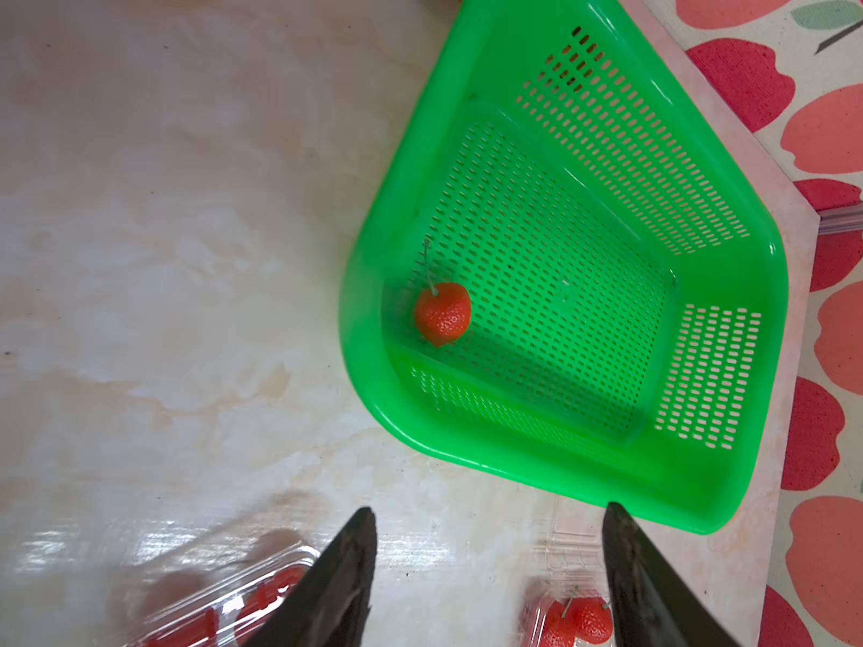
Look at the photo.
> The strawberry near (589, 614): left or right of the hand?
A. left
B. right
B.
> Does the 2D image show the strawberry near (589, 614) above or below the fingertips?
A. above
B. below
B.
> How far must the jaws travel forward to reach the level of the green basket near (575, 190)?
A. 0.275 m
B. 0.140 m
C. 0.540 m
A.
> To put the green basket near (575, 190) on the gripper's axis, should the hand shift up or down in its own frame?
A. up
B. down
A.
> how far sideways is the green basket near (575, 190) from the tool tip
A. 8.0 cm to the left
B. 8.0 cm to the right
B.
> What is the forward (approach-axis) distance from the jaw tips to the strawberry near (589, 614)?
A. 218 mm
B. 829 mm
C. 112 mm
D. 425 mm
C.
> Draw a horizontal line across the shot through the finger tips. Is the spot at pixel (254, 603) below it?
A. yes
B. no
A.
